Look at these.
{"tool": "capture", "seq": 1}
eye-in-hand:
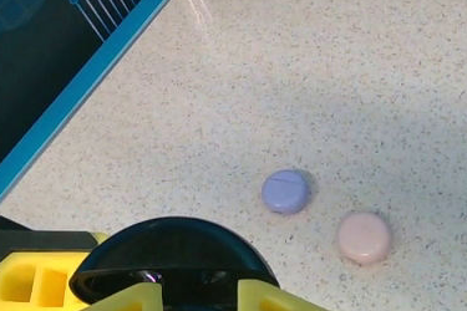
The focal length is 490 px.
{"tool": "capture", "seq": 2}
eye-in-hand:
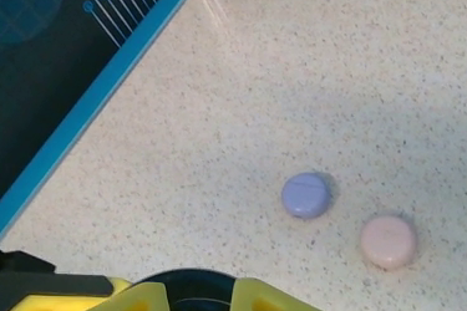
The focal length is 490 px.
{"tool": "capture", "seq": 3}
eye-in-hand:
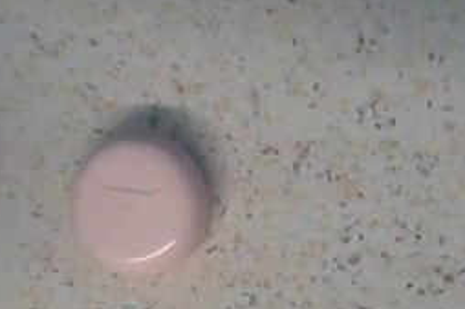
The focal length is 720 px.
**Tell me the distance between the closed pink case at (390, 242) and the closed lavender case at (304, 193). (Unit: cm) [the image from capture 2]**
9.6 cm

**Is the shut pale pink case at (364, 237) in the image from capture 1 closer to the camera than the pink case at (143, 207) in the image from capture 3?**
no

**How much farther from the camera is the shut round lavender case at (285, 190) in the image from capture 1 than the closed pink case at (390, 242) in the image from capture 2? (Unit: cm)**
7.4 cm

